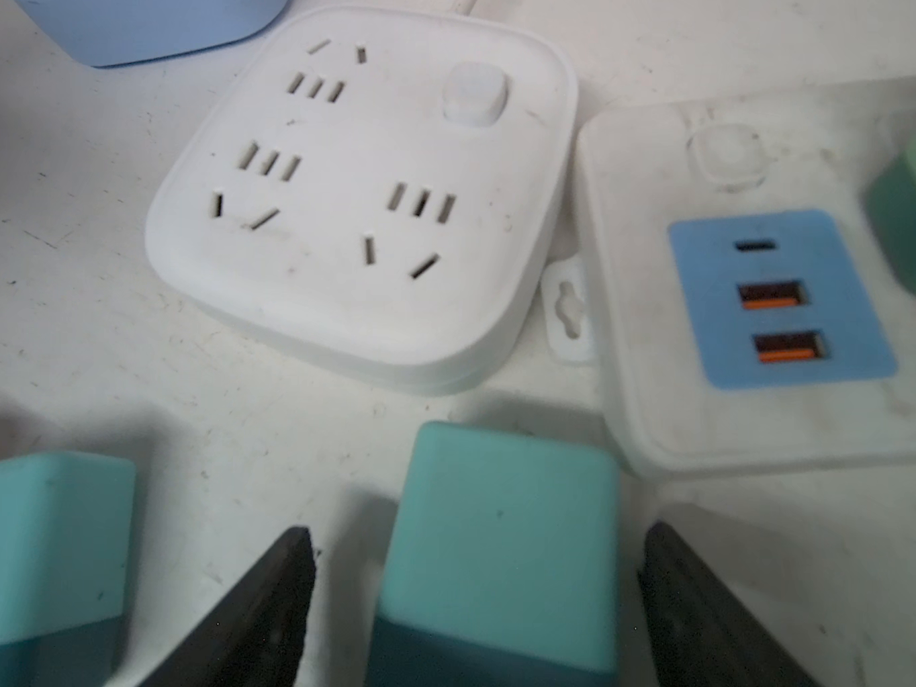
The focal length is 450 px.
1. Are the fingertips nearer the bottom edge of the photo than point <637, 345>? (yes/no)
Yes
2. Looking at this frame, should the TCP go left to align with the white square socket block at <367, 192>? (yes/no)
Yes
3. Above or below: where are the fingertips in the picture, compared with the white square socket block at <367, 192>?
Below
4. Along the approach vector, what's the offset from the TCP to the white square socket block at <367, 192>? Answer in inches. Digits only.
1.8
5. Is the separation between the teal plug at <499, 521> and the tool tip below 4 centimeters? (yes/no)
Yes
